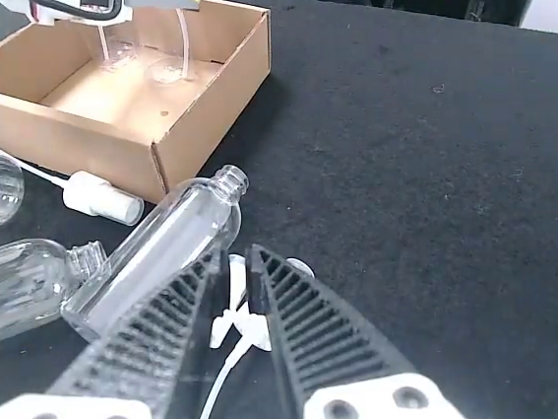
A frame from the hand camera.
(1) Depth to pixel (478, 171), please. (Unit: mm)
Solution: The distance between the lens and pixel (478, 171) is 257 mm.
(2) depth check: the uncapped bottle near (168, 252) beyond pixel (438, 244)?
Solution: no
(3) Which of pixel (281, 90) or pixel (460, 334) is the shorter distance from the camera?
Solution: Of the two, pixel (281, 90) and pixel (460, 334), the one nearest the camera is pixel (460, 334).
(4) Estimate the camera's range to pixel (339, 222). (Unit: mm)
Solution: Along the camera's viewing axis, pixel (339, 222) is 236 mm out.
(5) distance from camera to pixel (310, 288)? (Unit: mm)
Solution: Pixel (310, 288) lies at roughly 111 mm from the camera.
